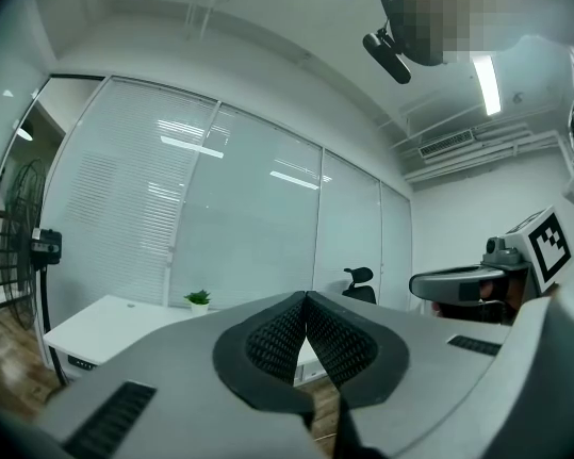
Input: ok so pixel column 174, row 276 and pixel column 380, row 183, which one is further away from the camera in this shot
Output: pixel column 380, row 183
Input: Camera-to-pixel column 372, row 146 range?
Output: 83.7 inches
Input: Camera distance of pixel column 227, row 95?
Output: 46.3 inches
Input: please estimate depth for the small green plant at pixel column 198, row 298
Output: 35.0 inches
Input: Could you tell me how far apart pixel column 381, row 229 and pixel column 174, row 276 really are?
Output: 92.7 inches
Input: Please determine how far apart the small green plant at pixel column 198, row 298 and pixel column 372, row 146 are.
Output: 110.9 inches
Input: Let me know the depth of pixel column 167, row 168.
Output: 38.3 inches
